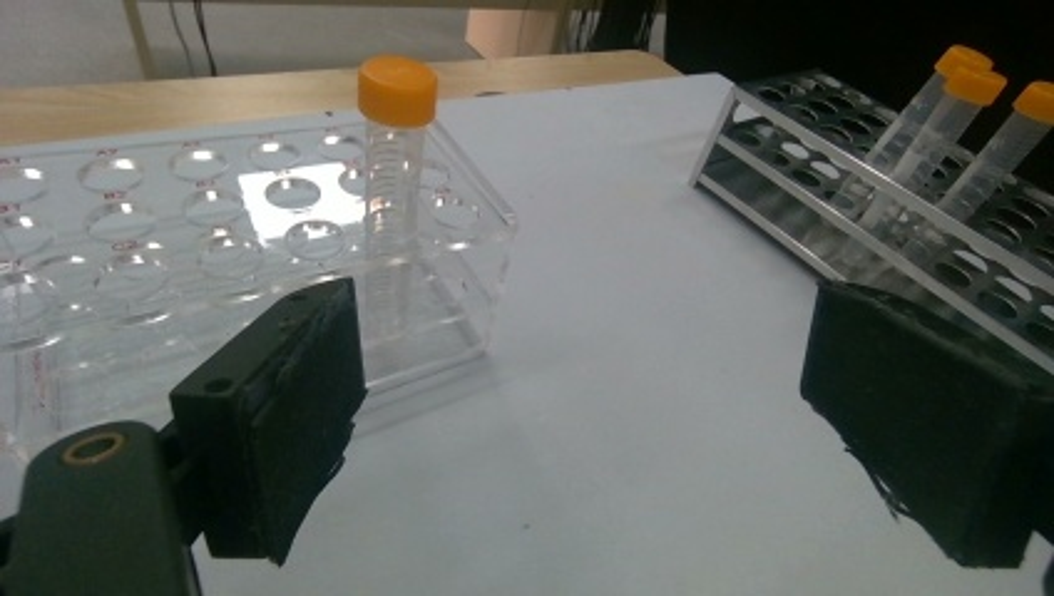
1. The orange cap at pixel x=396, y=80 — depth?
13.8 cm
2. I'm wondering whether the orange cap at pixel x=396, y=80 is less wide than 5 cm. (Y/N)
Y
